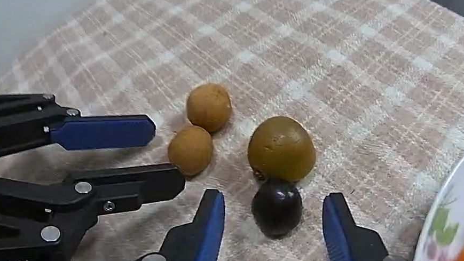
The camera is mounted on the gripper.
Q1. After mirroring the image left-to-right, is the plate located at 461,210 on the right or left side?
(a) right
(b) left
A1. (b)

Q2. If the picture were mirrored top-to-bottom, would the small dark round fruit located at 277,203 then sit nearer the top edge than the green-brown round fruit located at 280,143?
(a) yes
(b) no
A2. (a)

